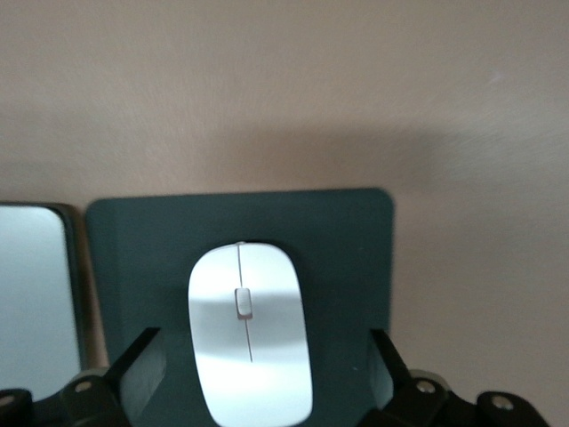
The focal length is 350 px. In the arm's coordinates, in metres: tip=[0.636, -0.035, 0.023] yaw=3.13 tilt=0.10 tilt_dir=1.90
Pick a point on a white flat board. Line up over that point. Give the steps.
White flat board: pixel (31, 285)
Where the gripper would land: (266, 335)
Gap right in the image ≈ -0.116 m
Gap up in the image ≈ 0.030 m
Image right, in the arm's axes = (cos(yaw), sin(yaw)) = (cos(3.13), sin(3.13)) = (-1.000, 0.012)
Image up, in the arm's axes = (-sin(yaw), cos(yaw)) = (-0.012, -1.000)
Move = gap right * image right + gap up * image up = -0.116 * (-1.000, 0.012) + 0.030 * (-0.012, -1.000) = (0.116, -0.031) m
New position = tip + move = (0.636, -0.035) + (0.116, -0.031) = (0.752, -0.066) m
Distance to move = sqrt(0.116^2 + (-0.031)^2) = 0.120 m
Lined up to begin with (within 0.02 m)? 0.120 >= 0.02, so no
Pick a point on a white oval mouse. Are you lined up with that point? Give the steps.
White oval mouse: pixel (251, 334)
Where the gripper would land: (266, 335)
Gap right in the image ≈ -0.008 m
Gap up in the image ≈ 0.001 m
Image right, in the arm's axes = (cos(yaw), sin(yaw)) = (cos(3.13), sin(3.13)) = (-1.000, 0.012)
Image up, in the arm's axes = (-sin(yaw), cos(yaw)) = (-0.012, -1.000)
Move = gap right * image right + gap up * image up = -0.008 * (-1.000, 0.012) + 0.001 * (-0.012, -1.000) = (0.008, -0.001) m
New position = tip + move = (0.636, -0.035) + (0.008, -0.001) = (0.644, -0.036) m
Distance to move = sqrt(0.008^2 + (-0.001)^2) = 0.008 m
Lined up (within 0.02 m)? 0.008 < 0.02, so yes
